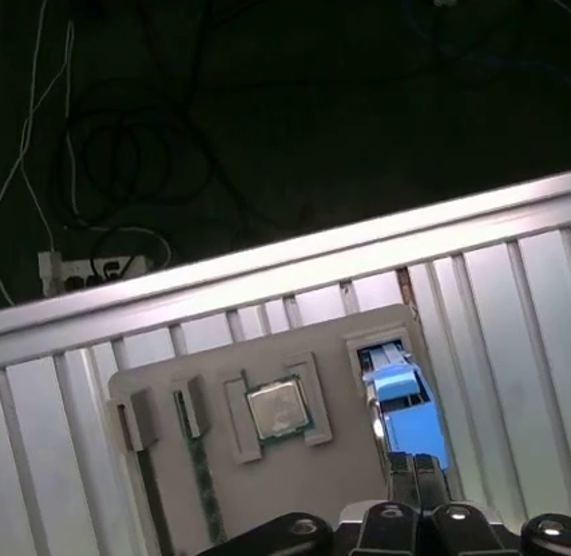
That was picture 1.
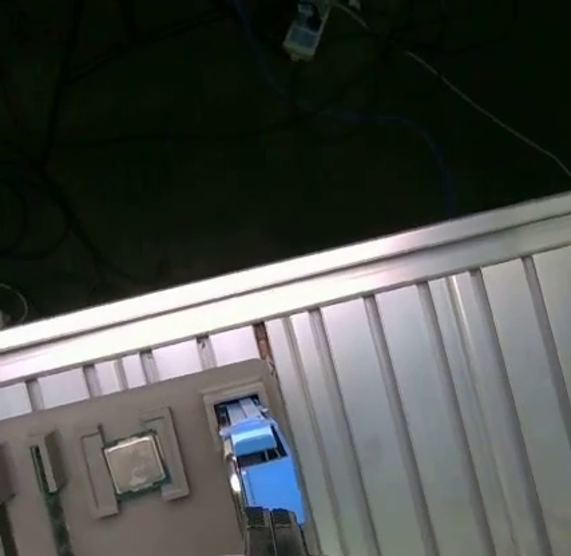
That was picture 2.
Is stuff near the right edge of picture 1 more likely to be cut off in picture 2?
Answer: no
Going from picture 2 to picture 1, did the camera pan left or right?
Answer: left
